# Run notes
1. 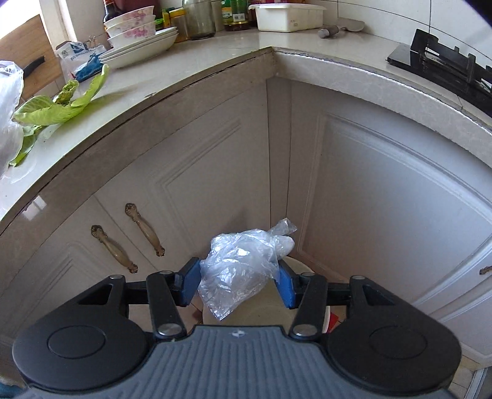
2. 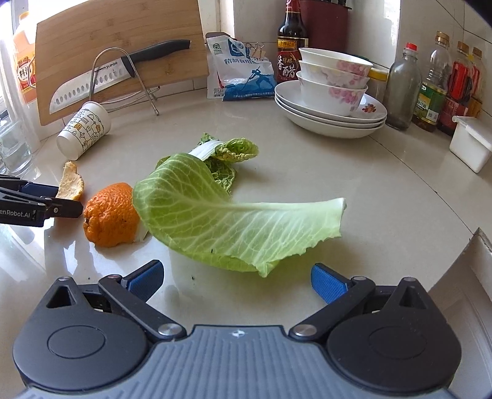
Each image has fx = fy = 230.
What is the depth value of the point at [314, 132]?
12 inches.
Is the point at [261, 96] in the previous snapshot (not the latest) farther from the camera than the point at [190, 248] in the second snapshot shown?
Yes.
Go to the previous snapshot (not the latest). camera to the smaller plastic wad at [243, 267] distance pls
5 inches.
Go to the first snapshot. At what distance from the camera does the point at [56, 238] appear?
9 inches.
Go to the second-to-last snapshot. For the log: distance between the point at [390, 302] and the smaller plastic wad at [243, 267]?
3 inches.
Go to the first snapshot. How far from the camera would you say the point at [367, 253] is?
21 inches.
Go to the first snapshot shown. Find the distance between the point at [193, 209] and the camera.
17 inches.
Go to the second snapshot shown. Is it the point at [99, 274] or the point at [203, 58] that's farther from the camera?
The point at [203, 58].
